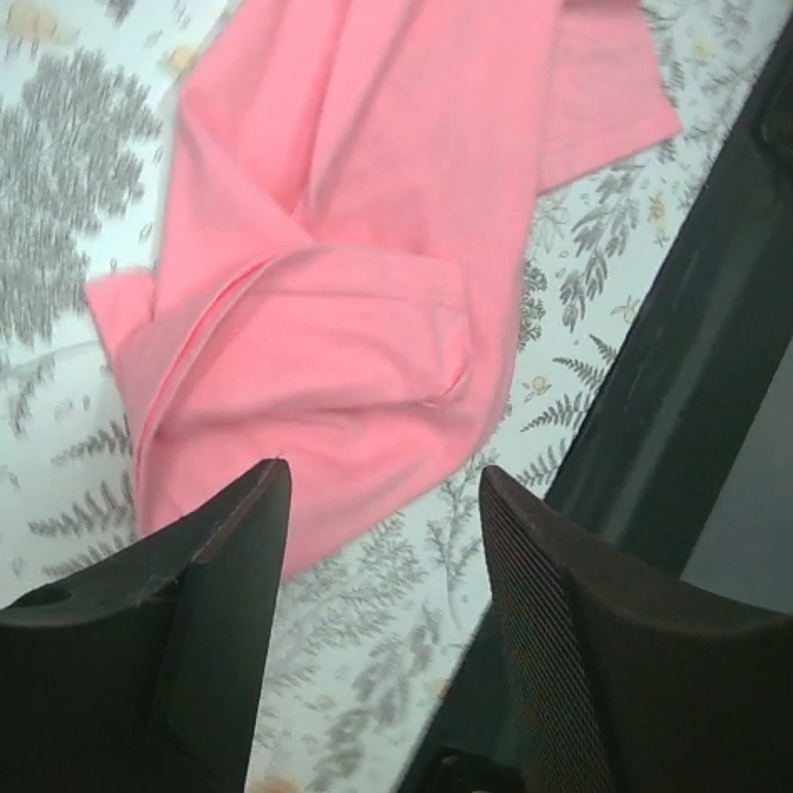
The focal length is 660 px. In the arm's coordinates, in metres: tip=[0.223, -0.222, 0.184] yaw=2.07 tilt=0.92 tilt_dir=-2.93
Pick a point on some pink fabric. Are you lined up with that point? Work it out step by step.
Pink fabric: pixel (370, 139)
Spot straight below the gripper: (263, 434)
Offset right in the picture ≈ 0.051 m
Offset up in the picture ≈ 0.137 m
Picture right, in the arm's axes = (cos(yaw), sin(yaw)) = (cos(2.07), sin(2.07)) = (-0.479, 0.878)
Picture up, in the arm's axes = (-sin(yaw), cos(yaw)) = (-0.878, -0.479)
Move = offset right × picture right + offset up × picture up = 0.051 × (-0.479, 0.878) + 0.137 × (-0.878, -0.479) = (-0.145, -0.021) m
Goal = tip + move = (0.223, -0.222) + (-0.145, -0.021) = (0.078, -0.243) m
Length of the move = √((-0.145)² + (-0.021)²) = 0.147 m
Lined up (within 0.02 m)? 0.147 ≥ 0.02, so no
